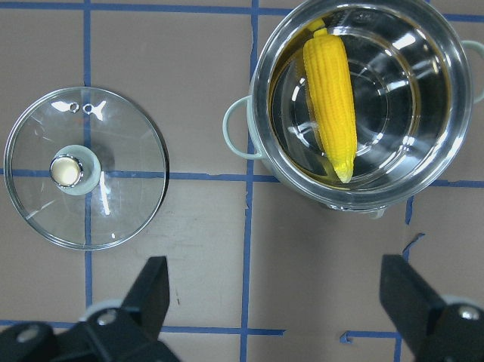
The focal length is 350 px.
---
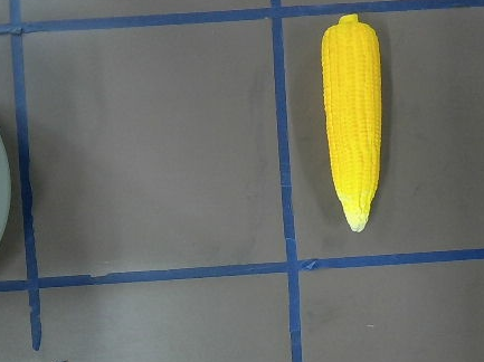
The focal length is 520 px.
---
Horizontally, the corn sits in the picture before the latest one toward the right.
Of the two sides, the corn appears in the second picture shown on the right.
